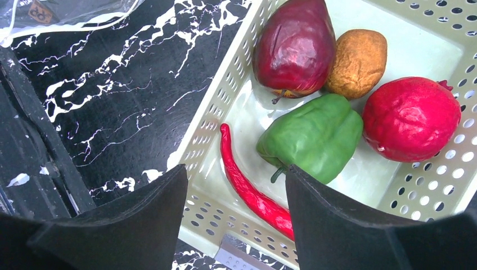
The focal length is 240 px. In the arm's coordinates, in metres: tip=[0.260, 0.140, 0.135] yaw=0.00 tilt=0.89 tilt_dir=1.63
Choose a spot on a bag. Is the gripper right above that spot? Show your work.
Bag: at (30, 17)
Where the gripper would land: (238, 155)
Gap right in the picture ≈ -0.247 m
Gap up in the picture ≈ 0.164 m
Picture right, in the arm's axes = (cos(yaw), sin(yaw)) = (cos(0.00), sin(0.00)) = (1.000, 0.000)
Picture up, in the arm's axes = (-sin(yaw), cos(yaw)) = (0.000, 1.000)
Move = gap right × picture right + gap up × picture up = -0.247 × (1.000, 0.000) + 0.164 × (0.000, 1.000) = (-0.247, 0.164) m
Goal = tip + move = (0.260, 0.140) + (-0.247, 0.164) = (0.013, 0.304) m
Length of the move = √((-0.247)² + 0.164²) = 0.296 m
Lined up (within 0.02 m)? 0.296 ≥ 0.02, so no
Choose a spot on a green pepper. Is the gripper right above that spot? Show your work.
Green pepper: at (310, 139)
Where the gripper would land: (238, 155)
Gap right in the picture ≈ 0.063 m
Gap up in the picture ≈ 0.017 m
Picture right, in the arm's axes = (cos(yaw), sin(yaw)) = (cos(0.00), sin(0.00)) = (1.000, 0.000)
Picture up, in the arm's axes = (-sin(yaw), cos(yaw)) = (0.000, 1.000)
Move = gap right × picture right + gap up × picture up = 0.063 × (1.000, 0.000) + 0.017 × (0.000, 1.000) = (0.063, 0.017) m
Goal = tip + move = (0.260, 0.140) + (0.063, 0.017) = (0.323, 0.157) m
Length of the move = √(0.063² + 0.017²) = 0.065 m
Lined up (within 0.02 m)? 0.065 ≥ 0.02, so no
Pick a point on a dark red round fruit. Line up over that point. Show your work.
Dark red round fruit: at (411, 112)
Where the gripper would land: (238, 155)
Gap right in the picture ≈ 0.142 m
Gap up in the picture ≈ 0.038 m
Picture right, in the arm's axes = (cos(yaw), sin(yaw)) = (cos(0.00), sin(0.00)) = (1.000, 0.000)
Picture up, in the arm's axes = (-sin(yaw), cos(yaw)) = (0.000, 1.000)
Move = gap right × picture right + gap up × picture up = 0.142 × (1.000, 0.000) + 0.038 × (0.000, 1.000) = (0.142, 0.038) m
Goal = tip + move = (0.260, 0.140) + (0.142, 0.038) = (0.402, 0.178) m
Length of the move = √(0.142² + 0.038²) = 0.147 m
Lined up before moving (within 0.02 m)? 0.147 ≥ 0.02, so no
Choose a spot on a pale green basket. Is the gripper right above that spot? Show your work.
Pale green basket: at (423, 191)
Where the gripper would land: (238, 155)
Gap right in the picture ≈ 0.165 m
Gap up in the picture ≈ -0.029 m
Picture right, in the arm's axes = (cos(yaw), sin(yaw)) = (cos(0.00), sin(0.00)) = (1.000, 0.000)
Picture up, in the arm's axes = (-sin(yaw), cos(yaw)) = (0.000, 1.000)
Move = gap right × picture right + gap up × picture up = 0.165 × (1.000, 0.000) + (-0.029) × (0.000, 1.000) = (0.165, -0.029) m
Goal = tip + move = (0.260, 0.140) + (0.165, -0.029) = (0.425, 0.111) m
Length of the move = √(0.165² + (-0.029)²) = 0.168 m
Lined up (within 0.02 m)? 0.168 ≥ 0.02, so no
